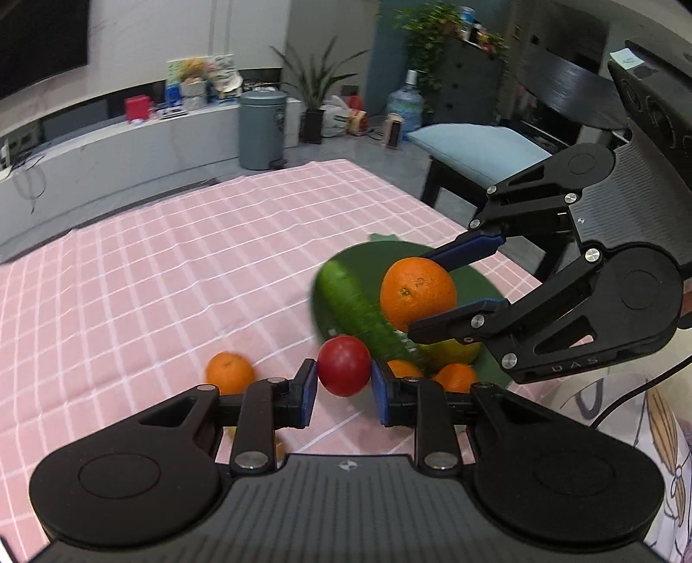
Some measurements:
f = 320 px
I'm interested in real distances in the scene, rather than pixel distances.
Query: Any idea how far the spot at pixel (227, 43) is from the spot at pixel (482, 286)?
Result: It's about 1.87 m.
Query: Tell me whether the spot at pixel (247, 157) is closer to the camera than the spot at pixel (405, 94).
Result: Yep
Query: Is the spot at pixel (225, 311) or is the spot at pixel (227, 43) the farther one from the camera?
Result: The spot at pixel (227, 43), it's more distant.
